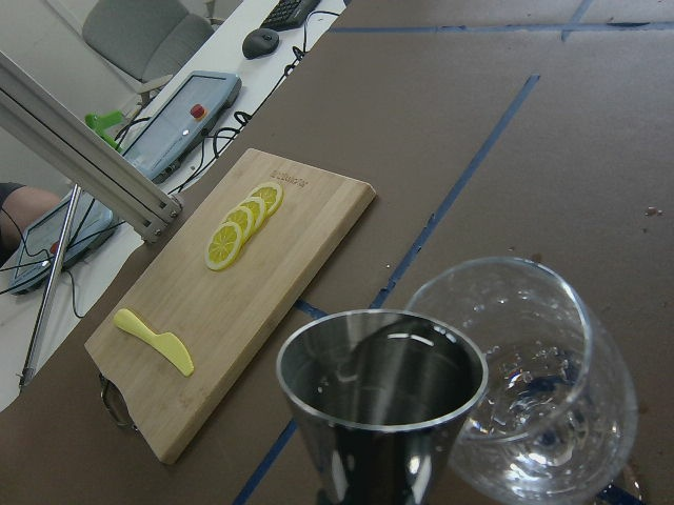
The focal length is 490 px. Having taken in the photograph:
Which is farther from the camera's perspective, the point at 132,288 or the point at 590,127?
the point at 132,288

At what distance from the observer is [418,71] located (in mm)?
601

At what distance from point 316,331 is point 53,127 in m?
0.52

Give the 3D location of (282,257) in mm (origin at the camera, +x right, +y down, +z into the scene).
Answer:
(-57, 2, 511)

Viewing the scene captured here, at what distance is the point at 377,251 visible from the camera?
18.50 inches

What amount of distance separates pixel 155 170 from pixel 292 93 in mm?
413

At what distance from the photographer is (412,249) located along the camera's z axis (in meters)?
0.45

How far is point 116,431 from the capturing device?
1.684 ft

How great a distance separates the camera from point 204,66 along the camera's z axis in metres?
1.27

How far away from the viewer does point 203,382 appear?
0.47 metres

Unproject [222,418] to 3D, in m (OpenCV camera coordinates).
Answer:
(-0.106, 0.150, 0.451)

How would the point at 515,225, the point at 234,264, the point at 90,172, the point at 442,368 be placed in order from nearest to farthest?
the point at 442,368 < the point at 515,225 < the point at 234,264 < the point at 90,172

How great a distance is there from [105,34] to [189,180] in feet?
4.13

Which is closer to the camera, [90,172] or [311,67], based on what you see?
[90,172]

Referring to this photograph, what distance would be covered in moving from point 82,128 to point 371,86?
356 mm

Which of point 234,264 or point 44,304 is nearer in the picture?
point 234,264

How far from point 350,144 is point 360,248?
0.16 m

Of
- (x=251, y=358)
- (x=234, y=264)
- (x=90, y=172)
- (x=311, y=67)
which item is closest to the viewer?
(x=251, y=358)

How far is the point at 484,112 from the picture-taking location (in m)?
0.50

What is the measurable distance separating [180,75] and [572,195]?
3.856ft

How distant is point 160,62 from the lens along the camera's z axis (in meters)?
1.99

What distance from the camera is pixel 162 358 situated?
0.51 metres

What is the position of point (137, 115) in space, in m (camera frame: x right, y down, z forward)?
(-0.518, -0.363, 1.268)
